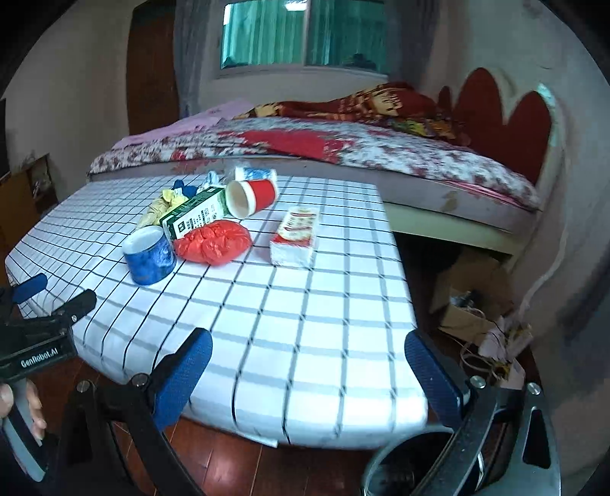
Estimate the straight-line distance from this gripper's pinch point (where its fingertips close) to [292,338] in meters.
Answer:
0.10

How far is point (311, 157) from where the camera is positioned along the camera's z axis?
595 millimetres

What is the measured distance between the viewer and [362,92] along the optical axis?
4.588 feet

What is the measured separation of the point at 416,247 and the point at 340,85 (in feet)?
4.92

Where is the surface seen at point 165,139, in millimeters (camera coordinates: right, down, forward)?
(-516, -450, 654)

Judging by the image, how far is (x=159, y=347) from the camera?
7.79 inches

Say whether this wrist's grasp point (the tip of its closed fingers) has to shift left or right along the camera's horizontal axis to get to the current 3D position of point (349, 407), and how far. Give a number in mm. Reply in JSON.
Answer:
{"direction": "right", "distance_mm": 34}

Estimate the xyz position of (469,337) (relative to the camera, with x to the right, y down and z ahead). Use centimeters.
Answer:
(57.5, 26.2, 65.5)

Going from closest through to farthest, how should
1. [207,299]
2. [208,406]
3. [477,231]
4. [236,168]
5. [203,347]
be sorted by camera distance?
[203,347]
[208,406]
[207,299]
[236,168]
[477,231]

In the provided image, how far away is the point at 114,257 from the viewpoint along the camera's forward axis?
12.07 inches

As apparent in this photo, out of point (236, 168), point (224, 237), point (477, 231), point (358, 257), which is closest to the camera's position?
point (224, 237)

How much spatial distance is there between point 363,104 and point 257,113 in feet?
2.16

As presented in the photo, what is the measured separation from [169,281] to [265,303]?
0.14 metres

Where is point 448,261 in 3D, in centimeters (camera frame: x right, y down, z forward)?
(63.5, -0.8, 91.4)

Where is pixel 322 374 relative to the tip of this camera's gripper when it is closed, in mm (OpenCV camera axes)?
(12, 62, 60)

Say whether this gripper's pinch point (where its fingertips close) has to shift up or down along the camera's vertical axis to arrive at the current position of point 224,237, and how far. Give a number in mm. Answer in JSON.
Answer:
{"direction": "up", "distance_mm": 68}

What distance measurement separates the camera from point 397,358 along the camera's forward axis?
200 millimetres

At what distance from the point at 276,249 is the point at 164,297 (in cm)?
15.7

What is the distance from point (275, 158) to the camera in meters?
0.61

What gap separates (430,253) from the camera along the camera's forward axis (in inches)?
40.83

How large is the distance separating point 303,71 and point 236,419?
2.21m

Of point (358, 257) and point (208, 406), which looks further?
point (358, 257)

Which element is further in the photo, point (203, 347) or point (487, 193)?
point (487, 193)

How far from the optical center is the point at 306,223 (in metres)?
0.33

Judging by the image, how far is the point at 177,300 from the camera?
250 mm

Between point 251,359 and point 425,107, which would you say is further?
point 425,107

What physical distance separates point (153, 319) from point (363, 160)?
0.59m
